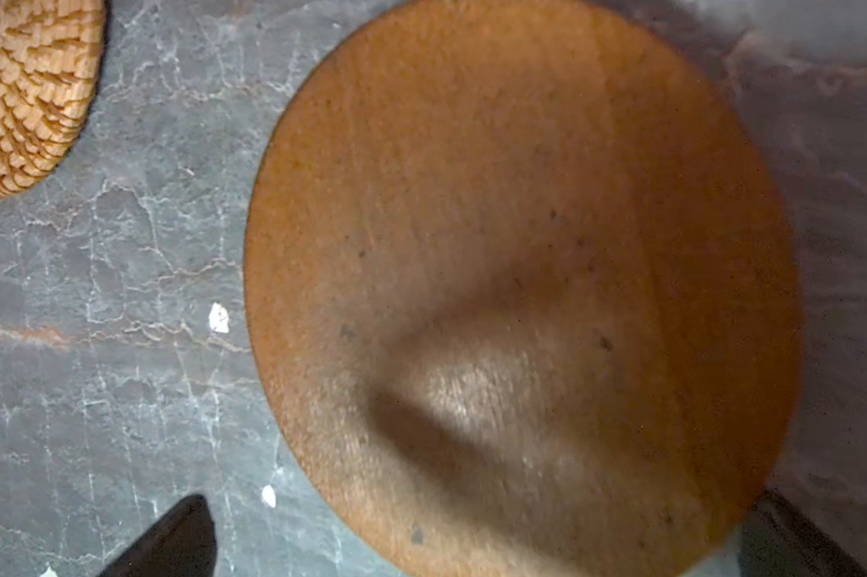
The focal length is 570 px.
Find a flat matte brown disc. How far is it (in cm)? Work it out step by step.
Location: (521, 293)
Edges: (250, 337), (794, 263)
Size in the image = sqrt((794 - 250)**2 + (337 - 263)**2) = 549 px
Real size ~ 10.8 cm
Distance from the camera = focal length * real size / size in the image = 570 * 10.8 / 549 = 11.2 cm
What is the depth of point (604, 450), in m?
0.099
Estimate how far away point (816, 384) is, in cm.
9.6
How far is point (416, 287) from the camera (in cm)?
11.1
